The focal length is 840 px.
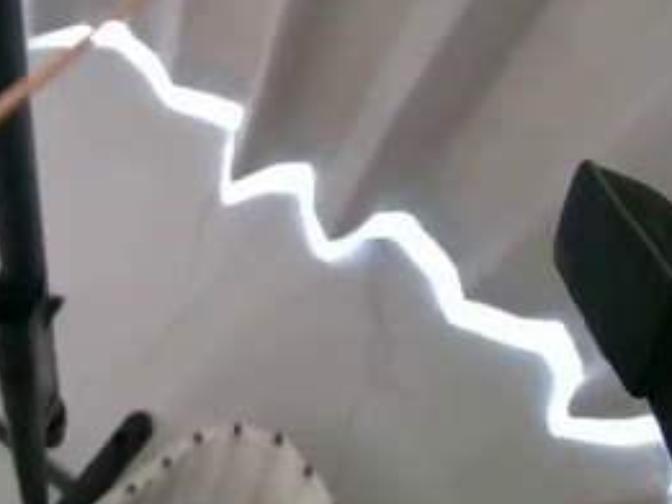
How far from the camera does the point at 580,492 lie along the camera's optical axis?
122.6 cm

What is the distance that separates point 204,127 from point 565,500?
29.22 inches

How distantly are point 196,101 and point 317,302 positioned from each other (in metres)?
0.36

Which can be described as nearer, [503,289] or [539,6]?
[539,6]

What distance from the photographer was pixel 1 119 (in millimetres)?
277

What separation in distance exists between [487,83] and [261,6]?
1.051ft

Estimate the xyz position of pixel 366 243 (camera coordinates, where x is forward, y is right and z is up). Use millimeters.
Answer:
(1267, 43, 15)

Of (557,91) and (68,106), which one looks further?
(68,106)

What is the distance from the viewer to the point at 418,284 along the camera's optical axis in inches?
50.02

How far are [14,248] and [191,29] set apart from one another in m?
0.87

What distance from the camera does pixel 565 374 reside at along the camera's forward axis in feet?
4.10

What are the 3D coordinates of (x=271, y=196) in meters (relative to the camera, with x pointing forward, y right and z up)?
(1.270, -0.099, 0.085)

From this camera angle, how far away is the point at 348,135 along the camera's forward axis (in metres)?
1.10

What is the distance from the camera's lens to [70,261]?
3.788 ft

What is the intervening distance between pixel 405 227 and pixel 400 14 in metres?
0.39

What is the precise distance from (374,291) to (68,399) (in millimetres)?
467

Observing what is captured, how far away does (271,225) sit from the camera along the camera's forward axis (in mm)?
1259

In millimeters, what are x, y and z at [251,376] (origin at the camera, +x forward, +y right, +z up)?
(1155, -119, -171)

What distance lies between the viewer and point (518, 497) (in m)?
1.19

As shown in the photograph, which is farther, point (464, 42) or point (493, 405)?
point (493, 405)

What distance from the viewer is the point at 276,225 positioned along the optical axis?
126.1cm
